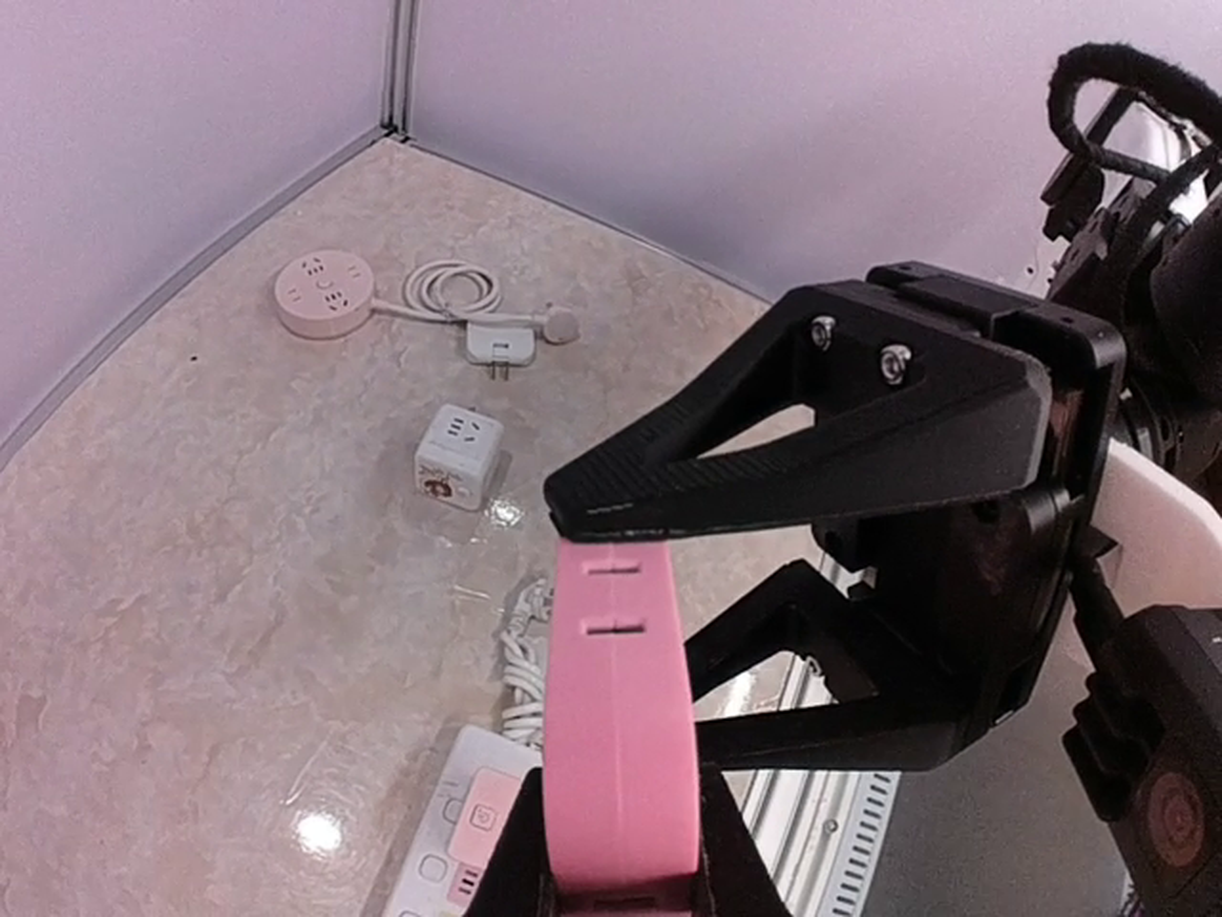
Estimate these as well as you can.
- If someone wrongly assumed the pink plug seen at (x=615, y=726) and the round pink socket hub were equally far from the camera, would they overestimate or underestimate how big the pink plug seen at (x=615, y=726) is compared with the round pink socket hub?
= overestimate
- If someone named the wrong side of the round pink socket hub for the white corded plug seen at (x=560, y=325) from the camera's view, which side would a correction say: right or left?
= right
- If the arm adds an item to the left end of the row formed by the pink plug seen at (x=615, y=726) and the round pink socket hub, which one does it go next to, the round pink socket hub or the pink plug seen at (x=615, y=726)?
= the round pink socket hub
- Making a collage where they overlap and the real depth order is kept, which of the pink plug seen at (x=615, y=726) or the white cube socket goes in front?
= the pink plug
